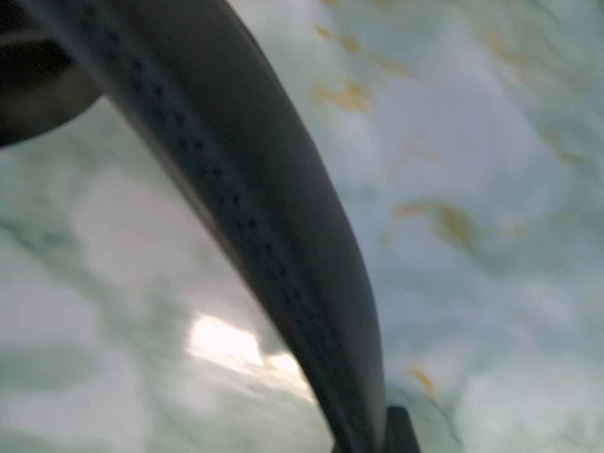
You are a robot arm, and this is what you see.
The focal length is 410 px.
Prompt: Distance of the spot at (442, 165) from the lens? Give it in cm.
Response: about 9.6 cm

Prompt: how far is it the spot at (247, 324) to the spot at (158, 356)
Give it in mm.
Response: about 24 mm

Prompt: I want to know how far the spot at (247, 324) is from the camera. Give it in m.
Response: about 0.110 m

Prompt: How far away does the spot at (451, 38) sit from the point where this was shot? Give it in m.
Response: about 0.088 m

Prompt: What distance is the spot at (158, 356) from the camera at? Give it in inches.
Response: about 4.5 in

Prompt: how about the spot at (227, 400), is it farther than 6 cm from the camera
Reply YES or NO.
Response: YES

